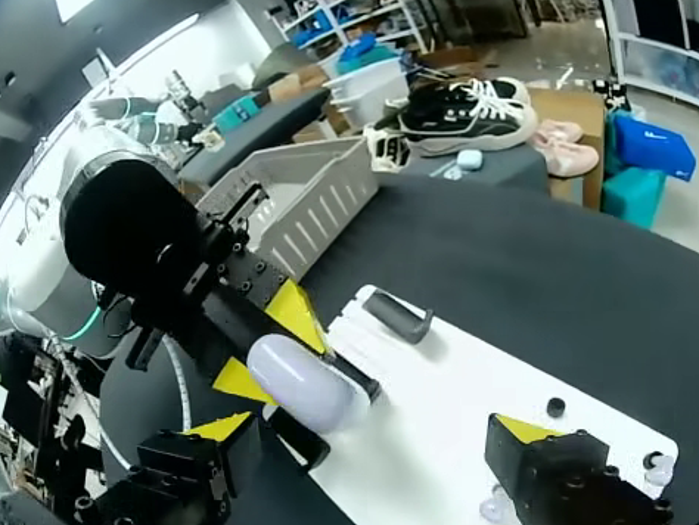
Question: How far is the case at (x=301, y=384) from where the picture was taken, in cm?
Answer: 10.5

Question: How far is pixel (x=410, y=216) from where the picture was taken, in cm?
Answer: 35.2

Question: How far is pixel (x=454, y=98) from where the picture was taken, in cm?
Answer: 58.4

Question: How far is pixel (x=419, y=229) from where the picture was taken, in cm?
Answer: 32.9

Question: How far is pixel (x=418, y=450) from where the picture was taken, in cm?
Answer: 17.3

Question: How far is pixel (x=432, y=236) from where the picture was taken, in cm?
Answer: 31.3

